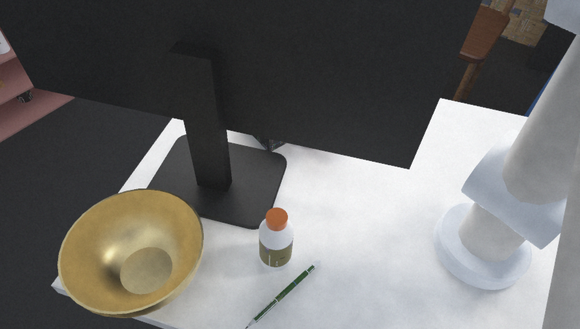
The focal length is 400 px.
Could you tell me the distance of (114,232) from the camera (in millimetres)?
604

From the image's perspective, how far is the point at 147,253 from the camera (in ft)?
2.005

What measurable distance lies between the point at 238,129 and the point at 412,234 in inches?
13.16

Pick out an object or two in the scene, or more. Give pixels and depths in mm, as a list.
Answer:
- monitor (250, 79): 520 mm
- bowl (131, 253): 609 mm
- pen (284, 293): 576 mm
- bottle (275, 240): 541 mm

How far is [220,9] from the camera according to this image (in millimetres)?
455

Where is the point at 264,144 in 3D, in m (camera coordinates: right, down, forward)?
(-0.049, -0.038, 0.763)

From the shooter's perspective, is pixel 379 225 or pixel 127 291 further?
pixel 379 225

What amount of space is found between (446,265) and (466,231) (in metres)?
0.064

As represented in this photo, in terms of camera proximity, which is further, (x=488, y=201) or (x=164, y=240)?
(x=164, y=240)

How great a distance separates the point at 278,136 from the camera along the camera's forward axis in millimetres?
586

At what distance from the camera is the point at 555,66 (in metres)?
2.187

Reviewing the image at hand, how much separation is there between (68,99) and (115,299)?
164.1 centimetres

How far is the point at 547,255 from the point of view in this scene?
645 millimetres

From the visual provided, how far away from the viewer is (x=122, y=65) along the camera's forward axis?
559 millimetres

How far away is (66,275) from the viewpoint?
51.5 cm

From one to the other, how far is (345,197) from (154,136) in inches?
50.90

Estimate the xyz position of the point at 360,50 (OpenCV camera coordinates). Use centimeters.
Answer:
(8.0, -12.9, 44.8)

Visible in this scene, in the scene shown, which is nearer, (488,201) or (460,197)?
(488,201)
